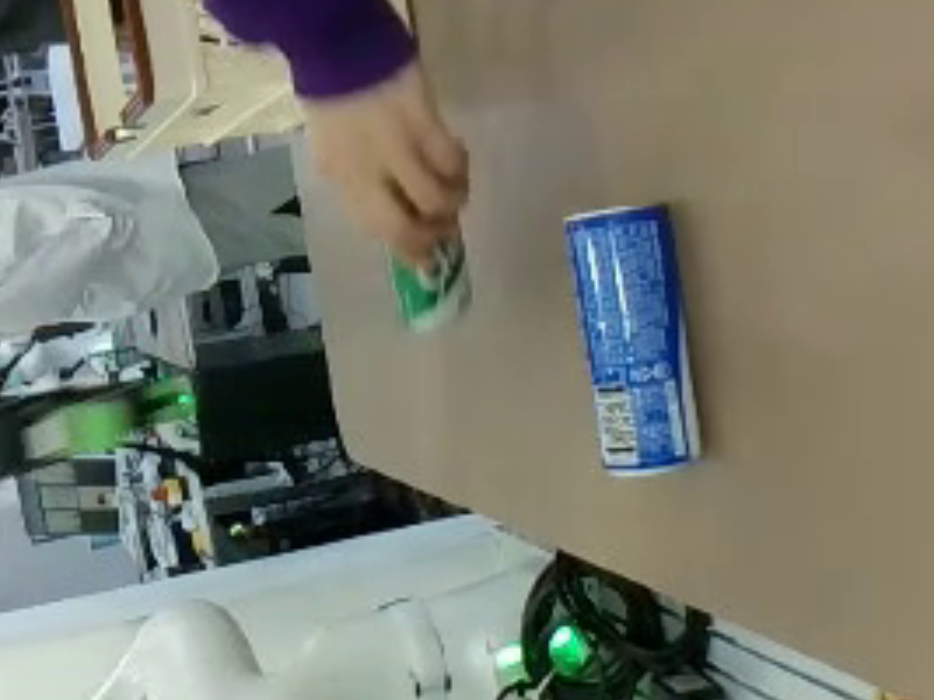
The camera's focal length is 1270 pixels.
> How much is the width of the blue can at 617,246? Answer in a sentence.
A gripper closing on the blue can at 617,246 needs an opening of about 0.05 meters.
> How long is the blue can at 617,246 at its longest point? Answer in a sentence.
Based on the photo, the length of the blue can at 617,246 is estimated at 0.13 meters.
